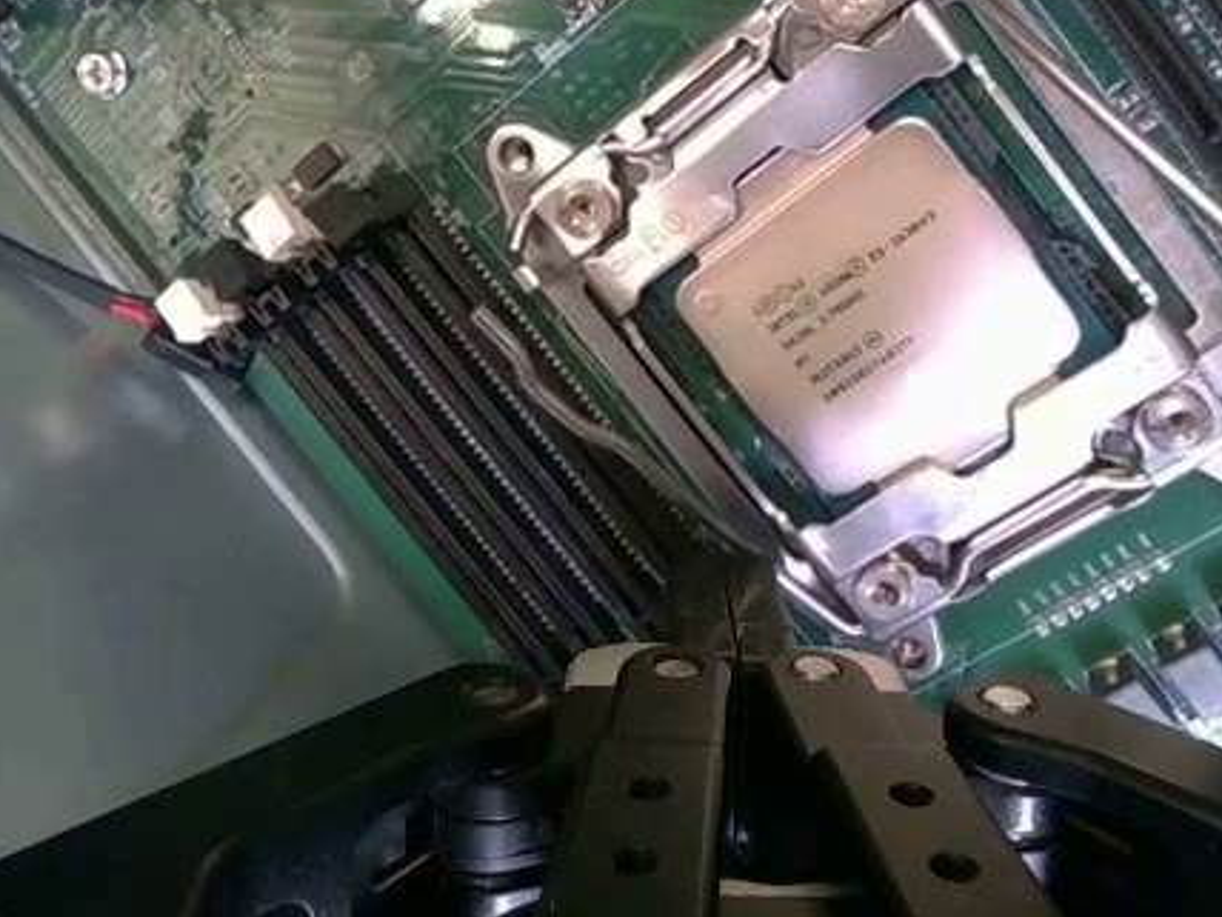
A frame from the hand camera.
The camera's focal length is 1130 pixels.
The cpu is roughly 43 mm across.
Going straight from the green motherboard near (406, 29) to the cpu near (875, 332) covers 80 mm.
